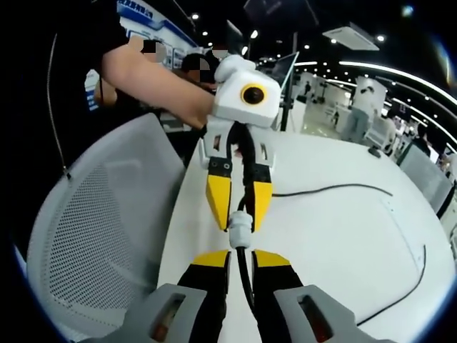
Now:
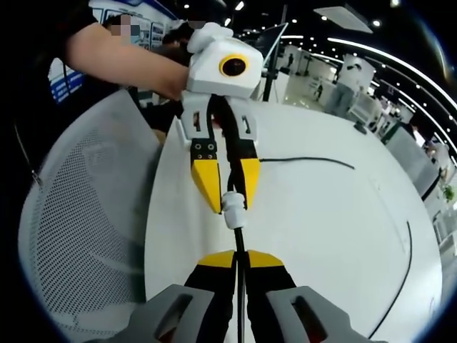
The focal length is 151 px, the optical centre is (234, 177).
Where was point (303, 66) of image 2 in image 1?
[319, 93]
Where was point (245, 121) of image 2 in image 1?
[264, 148]
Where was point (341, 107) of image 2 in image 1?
[357, 133]
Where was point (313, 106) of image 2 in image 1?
[331, 134]
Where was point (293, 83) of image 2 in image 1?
[311, 111]
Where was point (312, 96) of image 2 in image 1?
[329, 123]
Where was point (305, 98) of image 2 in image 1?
[323, 126]
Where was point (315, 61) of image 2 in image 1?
[330, 87]
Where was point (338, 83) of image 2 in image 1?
[353, 109]
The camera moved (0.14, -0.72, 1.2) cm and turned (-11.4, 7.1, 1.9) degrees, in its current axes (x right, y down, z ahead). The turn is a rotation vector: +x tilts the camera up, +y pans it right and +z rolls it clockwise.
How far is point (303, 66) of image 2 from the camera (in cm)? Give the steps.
In image 1: (319, 93)
Lens distortion: too large to triangulate
Estimated depth ≈ 373.9 cm
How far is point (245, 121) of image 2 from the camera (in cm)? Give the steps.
In image 1: (264, 148)
Lens distortion: small
Corrected for the turn = (264, 148) rotated by (11.4, -7.1, -1.9) degrees = (245, 115)
Shift in y = 115 - 121 = -6 px, too small to triangulate
Estimated depth ≈ 17.1 cm
